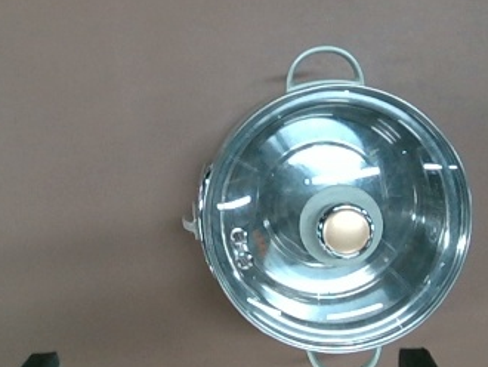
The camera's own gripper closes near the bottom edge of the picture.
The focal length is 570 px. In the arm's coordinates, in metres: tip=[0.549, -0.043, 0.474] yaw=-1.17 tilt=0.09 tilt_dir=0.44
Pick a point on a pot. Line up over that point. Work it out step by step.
Pot: pixel (331, 219)
Spot straight below the gripper: (256, 201)
Offset right in the picture ≈ 0.062 m
Offset up in the picture ≈ -0.001 m
Picture right, in the arm's axes = (cos(yaw), sin(yaw)) = (cos(-1.17), sin(-1.17)) = (0.390, -0.921)
Picture up, in the arm's axes = (-sin(yaw), cos(yaw)) = (0.921, 0.390)
Move = offset right · picture right + offset up · picture up = 0.062 · (0.390, -0.921) + (-0.001) · (0.921, 0.390) = (0.023, -0.057) m
Goal = tip + move = (0.549, -0.043) + (0.023, -0.057) = (0.572, -0.100) m
Distance to move = √(0.023² + (-0.057)²) = 0.061 m
Lined up before the move (within 0.02 m)? 0.061 ≥ 0.02, so no
